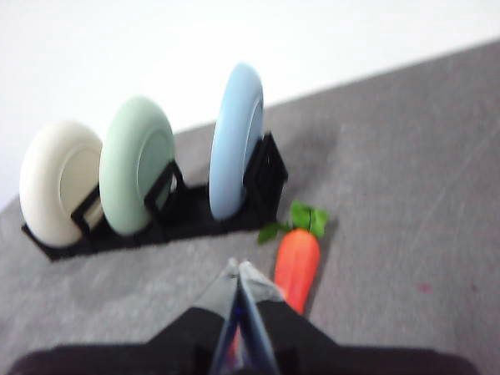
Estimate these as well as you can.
lens-to-plate at (239,123) distance (cm) = 39
the carrot at (298,254) distance from fingertips (cm) = 25
